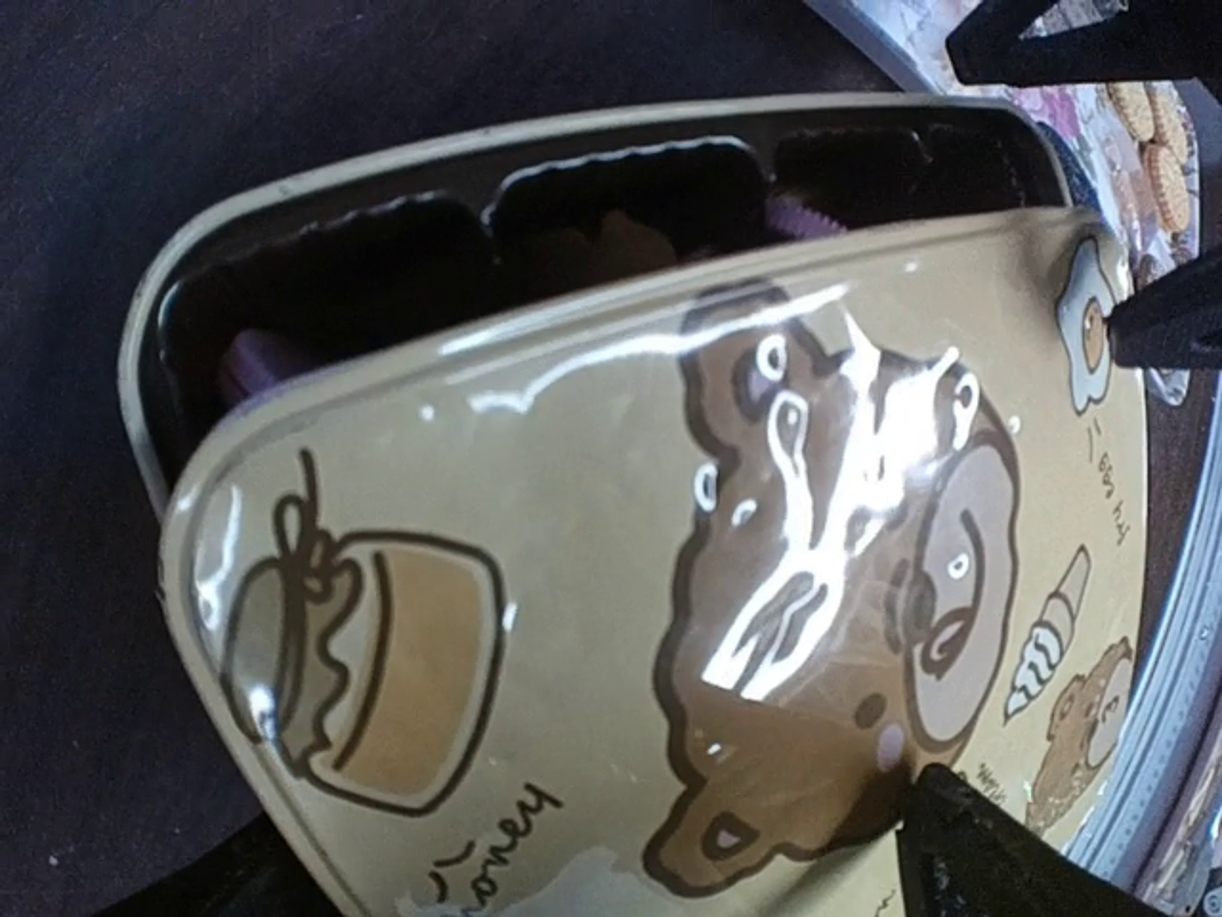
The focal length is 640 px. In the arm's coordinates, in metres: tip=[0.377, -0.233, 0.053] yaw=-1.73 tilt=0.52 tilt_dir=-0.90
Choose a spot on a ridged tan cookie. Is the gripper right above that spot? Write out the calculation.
Ridged tan cookie: pixel (1131, 100)
Going straight down, the gripper lands at: (634, 811)
Error right in the image ~ 0.290 m
Error up in the image ~ 0.240 m
Image right, in the arm's axes = (cos(yaw), sin(yaw)) = (cos(-1.73), sin(-1.73)) = (-0.159, -0.987)
Image up, in the arm's axes = (-sin(yaw), cos(yaw)) = (0.987, -0.159)
Move = error right * image right + error up * image up = 0.290 * (-0.159, -0.987) + 0.240 * (0.987, -0.159) = (0.191, -0.324) m
Target = tip + move = (0.377, -0.233) + (0.191, -0.324) = (0.568, -0.557) m
Distance to move = sqrt(0.191**2 + (-0.324)**2) = 0.376 m
Lined up (within 0.02 m)? 0.376 >= 0.02, so no
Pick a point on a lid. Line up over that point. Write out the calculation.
Lid: pixel (592, 602)
Going straight down, the gripper lands at: (634, 811)
Error right in the image ~ -0.013 m
Error up in the image ~ 0.042 m
Image right, in the arm's axes = (cos(yaw), sin(yaw)) = (cos(-1.73), sin(-1.73)) = (-0.159, -0.987)
Image up, in the arm's axes = (-sin(yaw), cos(yaw)) = (0.987, -0.159)
Move = error right * image right + error up * image up = -0.013 * (-0.159, -0.987) + 0.042 * (0.987, -0.159) = (0.044, 0.006) m
Target = tip + move = (0.377, -0.233) + (0.044, 0.006) = (0.421, -0.227) m
Distance to move = sqrt(0.044**2 + 0.006**2) = 0.044 m
Already lined up (within 0.02 m)? 0.044 >= 0.02, so no
